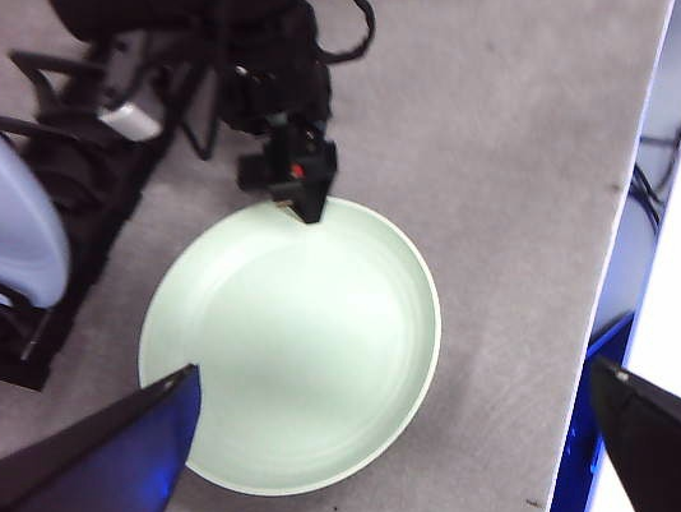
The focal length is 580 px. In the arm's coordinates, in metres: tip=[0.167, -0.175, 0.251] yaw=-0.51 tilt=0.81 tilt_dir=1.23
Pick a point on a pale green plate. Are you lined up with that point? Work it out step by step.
Pale green plate: at (292, 341)
Going straight down, the gripper lands at: (473, 476)
Offset right in the picture ≈ -0.117 m
Offset up in the picture ≈ 0.088 m
Picture right, in the arm's axes = (cos(yaw), sin(yaw)) = (cos(-0.51), sin(-0.51)) = (0.873, -0.488)
Picture up, in the arm's axes = (-sin(yaw), cos(yaw)) = (0.488, 0.873)
Move = offset right × picture right + offset up × picture up = -0.117 × (0.873, -0.488) + 0.088 × (0.488, 0.873) = (-0.059, 0.134) m
Target = tip + move = (0.167, -0.175) + (-0.059, 0.134) = (0.108, -0.041) m
Length of the move = √((-0.059)² + 0.134²) = 0.146 m
Lined up (within 0.02 m)? 0.146 ≥ 0.02, so no
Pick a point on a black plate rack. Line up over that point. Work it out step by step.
Black plate rack: at (69, 162)
Going straight down, the gripper lands at: (473, 476)
Offset right in the picture ≈ -0.290 m
Offset up in the picture ≈ 0.230 m
Picture right, in the arm's axes = (cos(yaw), sin(yaw)) = (cos(-0.51), sin(-0.51)) = (0.873, -0.488)
Picture up, in the arm's axes = (-sin(yaw), cos(yaw)) = (0.488, 0.873)
Move = offset right × picture right + offset up × picture up = -0.290 × (0.873, -0.488) + 0.230 × (0.488, 0.873) = (-0.141, 0.342) m
Target = tip + move = (0.167, -0.175) + (-0.141, 0.342) = (0.026, 0.167) m
Length of the move = √((-0.141)² + 0.342²) = 0.370 m
Lined up already (within 0.02 m)? 0.370 ≥ 0.02, so no
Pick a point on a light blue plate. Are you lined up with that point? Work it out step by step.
Light blue plate: at (18, 212)
Going straight down, the gripper lands at: (473, 476)
Offset right in the picture ≈ -0.252 m
Offset up in the picture ≈ 0.144 m
Picture right, in the arm's axes = (cos(yaw), sin(yaw)) = (cos(-0.51), sin(-0.51)) = (0.873, -0.488)
Picture up, in the arm's axes = (-sin(yaw), cos(yaw)) = (0.488, 0.873)
Move = offset right × picture right + offset up × picture up = -0.252 × (0.873, -0.488) + 0.144 × (0.488, 0.873) = (-0.150, 0.249) m
Target = tip + move = (0.167, -0.175) + (-0.150, 0.249) = (0.017, 0.074) m
Length of the move = √((-0.150)² + 0.249²) = 0.291 m
Lined up (within 0.02 m)? 0.291 ≥ 0.02, so no
